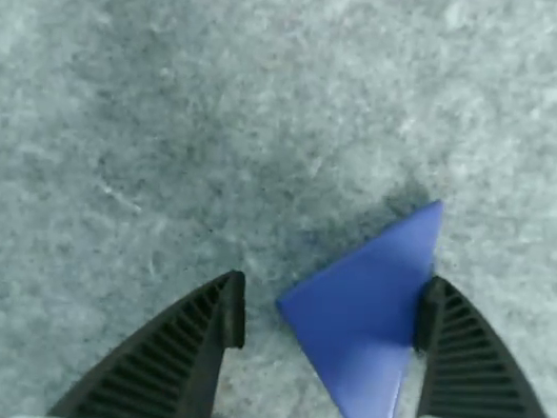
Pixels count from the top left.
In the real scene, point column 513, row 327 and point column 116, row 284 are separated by 10.3cm, point to point.
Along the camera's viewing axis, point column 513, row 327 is 11.9cm out.
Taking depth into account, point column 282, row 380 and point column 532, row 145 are 8.7cm apart.
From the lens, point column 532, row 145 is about 12.0cm away.
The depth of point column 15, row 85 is 13.4cm.
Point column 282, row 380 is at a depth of 12.5cm.
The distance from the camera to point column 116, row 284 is 13.0cm.
